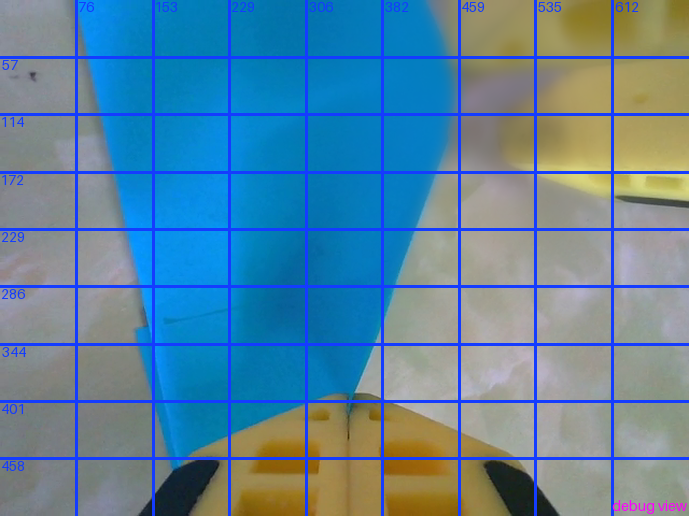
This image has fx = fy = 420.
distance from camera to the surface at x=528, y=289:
14.4 cm
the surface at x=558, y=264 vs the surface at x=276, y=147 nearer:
the surface at x=276, y=147
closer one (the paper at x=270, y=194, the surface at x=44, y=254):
the surface at x=44, y=254
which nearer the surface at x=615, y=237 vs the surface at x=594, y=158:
the surface at x=594, y=158
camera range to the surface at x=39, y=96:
10.1 cm
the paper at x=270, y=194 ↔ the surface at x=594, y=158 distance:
8.5 cm
